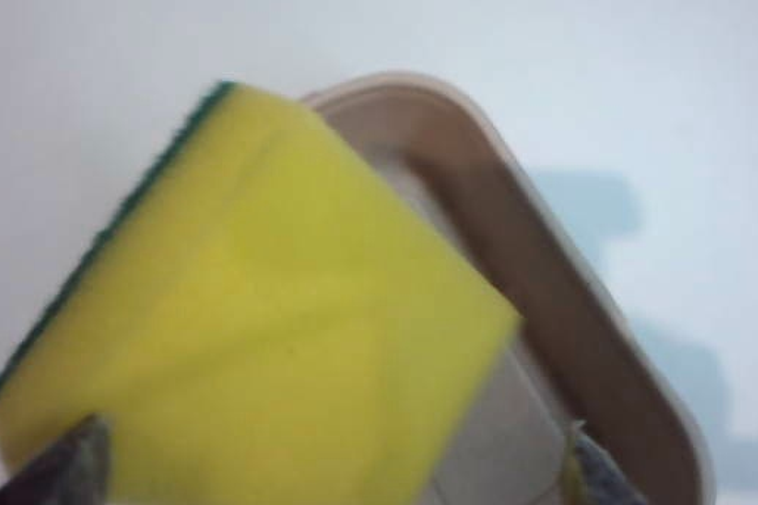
Question: From the fingertips, how far forward (along the gripper axis) is the sponge at <280, 342>?
Answer: 1.2 inches

Question: Would you say the sponge at <280, 342> is left or right of the gripper?
Answer: Left

